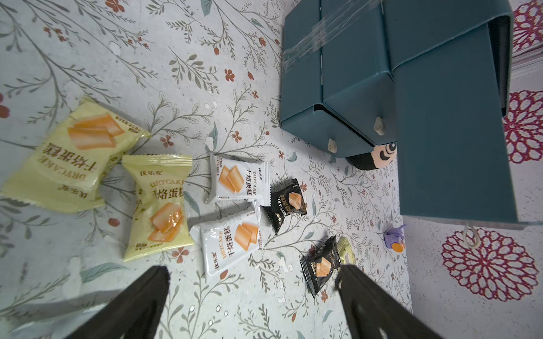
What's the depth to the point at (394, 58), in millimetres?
187

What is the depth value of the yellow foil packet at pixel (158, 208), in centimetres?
14.7

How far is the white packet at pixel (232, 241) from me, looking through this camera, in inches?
7.9

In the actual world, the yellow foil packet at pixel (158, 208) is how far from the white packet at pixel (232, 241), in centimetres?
8.4

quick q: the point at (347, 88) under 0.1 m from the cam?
No

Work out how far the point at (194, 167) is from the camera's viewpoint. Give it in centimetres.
20.1

